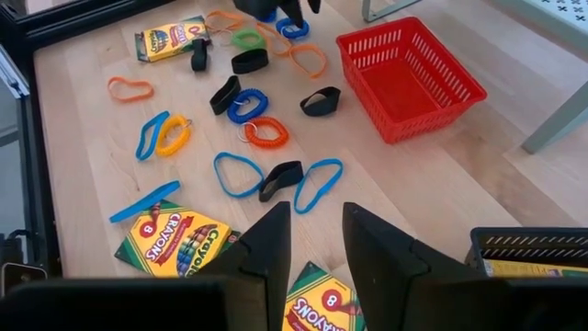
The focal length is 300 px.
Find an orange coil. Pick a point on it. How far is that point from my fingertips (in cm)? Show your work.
Where the fingertips would meet: at (321, 214), depth: about 10.9 cm
Orange coil: at (262, 120), depth: about 37.9 cm
Forward = object depth - fingertip depth = 37.9 - 10.9 = 27.0 cm
Right of the fingertips: about -4.9 cm
Down from the fingertips: about -7.3 cm
Distance = sqrt(forward^2 + right^2 + down^2) = sqrt(27.0^2 + (-4.9)^2 + (-7.3)^2) = 28.4 cm
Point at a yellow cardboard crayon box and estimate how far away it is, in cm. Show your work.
Pixel: (162, 41)
Edges: (136, 49), (206, 29)
Size in the image = sqrt((206 - 136)^2 + (49 - 29)^2) = 73 px
Real size: about 11.3 cm
Distance = focal length * real size / size in the image = 300 * 11.3 / 73 = 46.4 cm
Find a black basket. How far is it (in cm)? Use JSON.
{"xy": [534, 245], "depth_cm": 24.8}
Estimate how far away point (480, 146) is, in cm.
34.5
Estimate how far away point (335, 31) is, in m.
0.47
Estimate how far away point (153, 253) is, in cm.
29.3
